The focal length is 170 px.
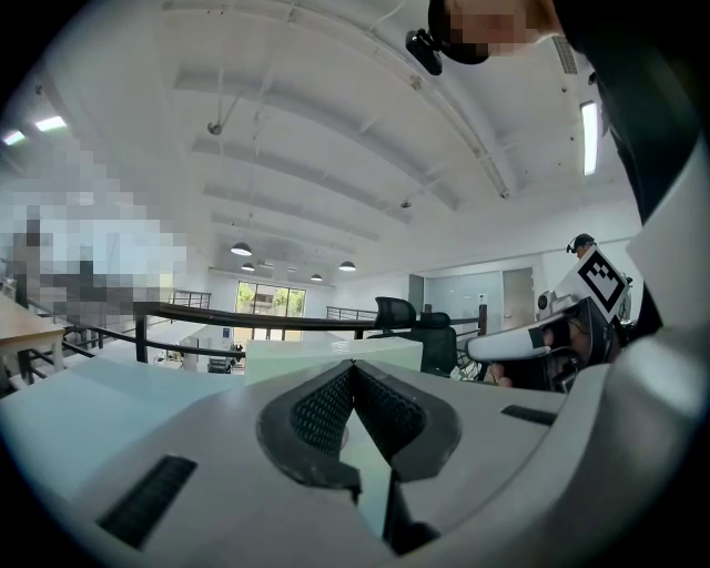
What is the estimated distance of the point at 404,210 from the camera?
440.9 cm

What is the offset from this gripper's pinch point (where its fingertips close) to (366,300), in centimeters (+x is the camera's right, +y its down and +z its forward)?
(53.4, 78.6, 644.3)

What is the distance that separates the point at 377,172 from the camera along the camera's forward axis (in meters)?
3.171

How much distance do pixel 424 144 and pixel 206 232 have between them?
6.583 metres

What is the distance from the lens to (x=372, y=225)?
17.970 feet

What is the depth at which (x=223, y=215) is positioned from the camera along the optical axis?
4.564 metres

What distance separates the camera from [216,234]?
548.6cm

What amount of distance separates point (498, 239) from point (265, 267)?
797.6 centimetres

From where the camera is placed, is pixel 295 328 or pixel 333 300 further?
pixel 333 300

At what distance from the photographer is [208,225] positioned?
4.457m

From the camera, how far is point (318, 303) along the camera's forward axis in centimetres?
744.6

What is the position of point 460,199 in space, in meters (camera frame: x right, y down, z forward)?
(2.630, -1.946, 3.445)

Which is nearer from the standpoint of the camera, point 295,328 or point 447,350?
point 295,328

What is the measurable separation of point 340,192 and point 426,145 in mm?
2117

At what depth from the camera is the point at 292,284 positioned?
7228 millimetres

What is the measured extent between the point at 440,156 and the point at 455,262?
7.864ft

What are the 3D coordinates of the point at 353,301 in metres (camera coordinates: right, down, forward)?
(0.018, 0.961, 7.142)

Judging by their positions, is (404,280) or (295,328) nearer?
(295,328)

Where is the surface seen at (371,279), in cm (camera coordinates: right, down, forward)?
(71.4, 0.4, 654.2)

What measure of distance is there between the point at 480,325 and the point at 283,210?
220.18 inches

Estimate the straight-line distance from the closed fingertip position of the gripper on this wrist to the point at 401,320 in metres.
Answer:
0.963

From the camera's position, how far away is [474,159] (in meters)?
1.976

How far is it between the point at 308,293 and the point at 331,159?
18.308 feet

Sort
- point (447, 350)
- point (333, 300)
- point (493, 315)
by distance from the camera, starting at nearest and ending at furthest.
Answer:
point (447, 350), point (493, 315), point (333, 300)

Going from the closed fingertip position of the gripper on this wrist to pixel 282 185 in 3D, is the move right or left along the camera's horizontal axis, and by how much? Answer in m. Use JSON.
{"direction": "left", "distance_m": 1.744}

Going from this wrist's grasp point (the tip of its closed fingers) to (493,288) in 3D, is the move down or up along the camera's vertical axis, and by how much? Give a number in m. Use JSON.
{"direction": "down", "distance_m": 0.255}

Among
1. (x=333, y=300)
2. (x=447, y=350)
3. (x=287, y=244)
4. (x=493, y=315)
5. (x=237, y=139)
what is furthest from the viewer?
(x=333, y=300)
